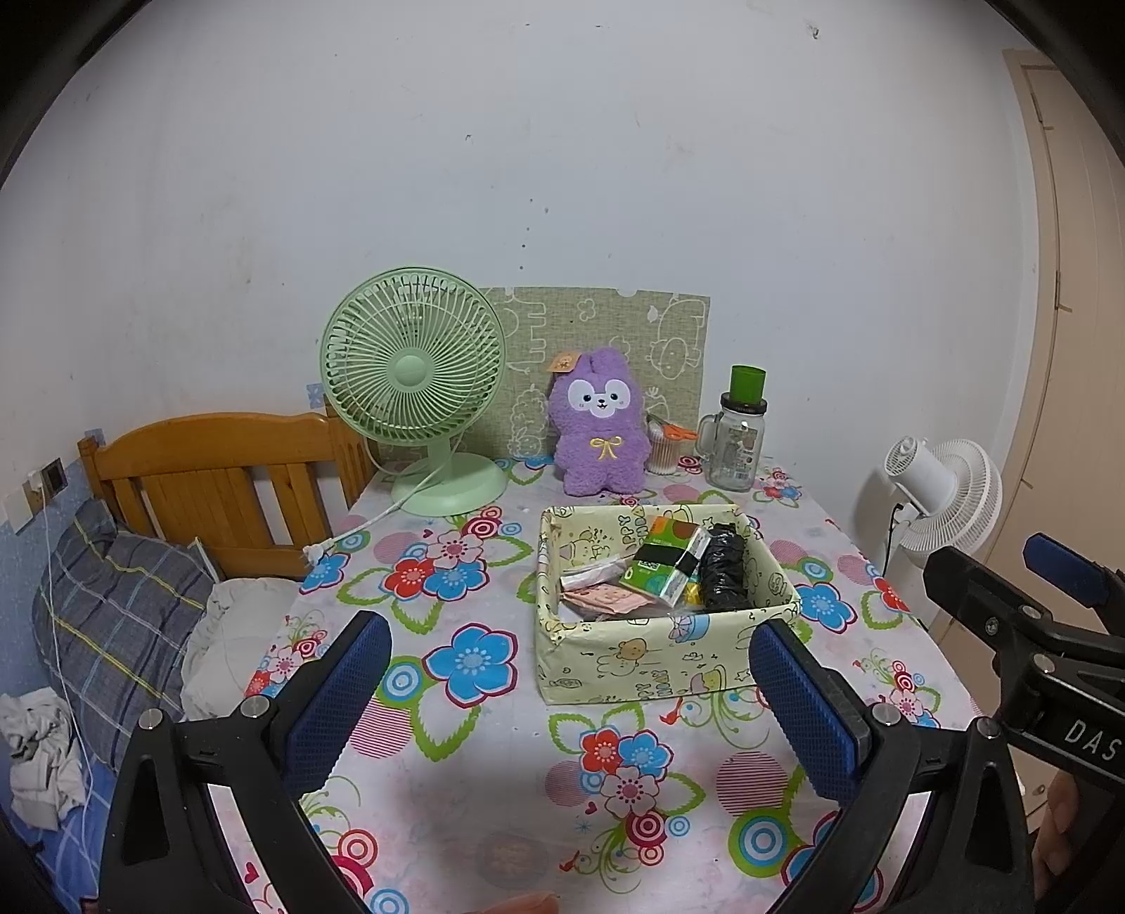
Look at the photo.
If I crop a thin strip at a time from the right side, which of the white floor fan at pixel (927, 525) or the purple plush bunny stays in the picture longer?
the purple plush bunny
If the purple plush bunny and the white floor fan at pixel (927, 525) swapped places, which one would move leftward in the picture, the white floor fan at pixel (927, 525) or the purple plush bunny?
the white floor fan
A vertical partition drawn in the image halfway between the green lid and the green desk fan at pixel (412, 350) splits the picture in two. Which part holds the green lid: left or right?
right
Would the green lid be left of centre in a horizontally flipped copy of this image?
yes
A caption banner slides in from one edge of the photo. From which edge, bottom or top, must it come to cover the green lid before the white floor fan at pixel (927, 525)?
top
